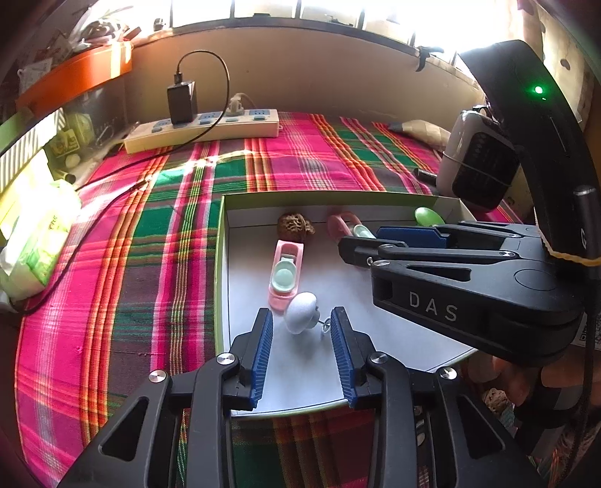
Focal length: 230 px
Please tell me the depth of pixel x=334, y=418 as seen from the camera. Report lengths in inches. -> That's 4.3 inches.
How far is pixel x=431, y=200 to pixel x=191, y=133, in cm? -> It comes to 32.5 centimeters.
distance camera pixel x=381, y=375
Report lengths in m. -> I'd estimate 0.069 meters.
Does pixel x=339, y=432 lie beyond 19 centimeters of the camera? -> no
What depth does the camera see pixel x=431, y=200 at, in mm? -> Around 201 millimeters.
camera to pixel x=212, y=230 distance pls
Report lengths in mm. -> It's 184 millimeters away.
